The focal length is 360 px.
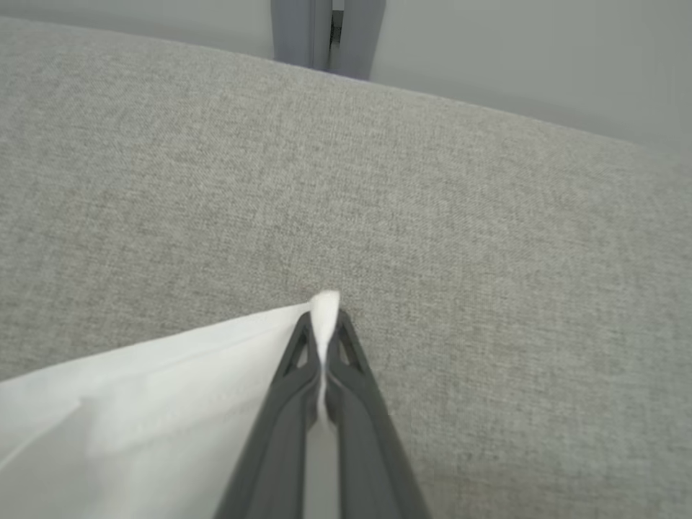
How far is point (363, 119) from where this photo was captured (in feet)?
0.426

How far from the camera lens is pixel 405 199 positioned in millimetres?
116

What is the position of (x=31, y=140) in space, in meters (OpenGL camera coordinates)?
(-0.105, 0.040, -0.111)

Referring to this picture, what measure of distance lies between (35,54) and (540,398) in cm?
20.9

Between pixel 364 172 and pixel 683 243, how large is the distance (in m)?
0.110

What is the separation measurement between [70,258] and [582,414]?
0.488ft

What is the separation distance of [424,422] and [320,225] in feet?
0.205

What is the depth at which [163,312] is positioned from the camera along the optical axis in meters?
0.093

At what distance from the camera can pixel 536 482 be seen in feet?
0.286

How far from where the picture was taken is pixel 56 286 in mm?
93

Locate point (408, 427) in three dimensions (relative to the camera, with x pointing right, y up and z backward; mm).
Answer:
(16, -43, -89)

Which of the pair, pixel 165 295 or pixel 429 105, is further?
pixel 429 105

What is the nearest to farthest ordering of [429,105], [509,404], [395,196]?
[509,404] → [395,196] → [429,105]

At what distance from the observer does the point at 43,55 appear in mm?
129

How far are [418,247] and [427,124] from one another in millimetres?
51

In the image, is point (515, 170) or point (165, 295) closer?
point (165, 295)

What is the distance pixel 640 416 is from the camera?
3.82 inches

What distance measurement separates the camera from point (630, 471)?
91 mm

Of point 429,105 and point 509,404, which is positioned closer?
point 509,404

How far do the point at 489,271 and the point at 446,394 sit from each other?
39 mm

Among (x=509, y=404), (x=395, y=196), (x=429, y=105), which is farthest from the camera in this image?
(x=429, y=105)

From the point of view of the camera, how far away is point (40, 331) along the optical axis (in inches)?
3.44

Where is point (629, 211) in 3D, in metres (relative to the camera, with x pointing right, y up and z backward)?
(0.096, 0.016, -0.127)
